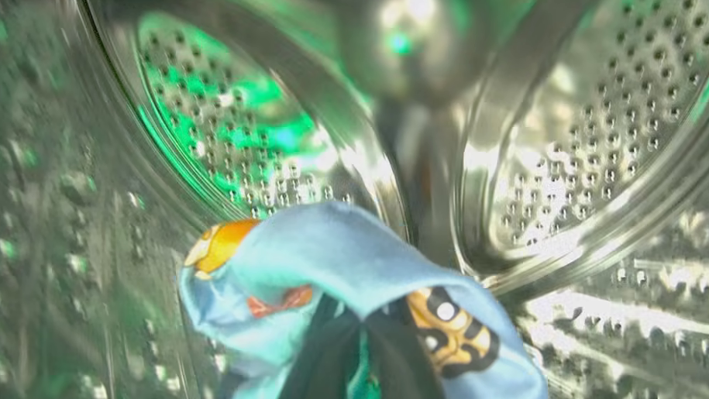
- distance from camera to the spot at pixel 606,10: 256 mm.
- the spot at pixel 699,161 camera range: 285 mm.
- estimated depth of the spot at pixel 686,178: 294 mm.
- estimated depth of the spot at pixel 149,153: 338 mm.
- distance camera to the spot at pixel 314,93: 311 mm.
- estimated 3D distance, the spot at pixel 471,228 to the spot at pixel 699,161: 191 mm.
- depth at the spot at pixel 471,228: 358 mm.
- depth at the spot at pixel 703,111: 274 mm.
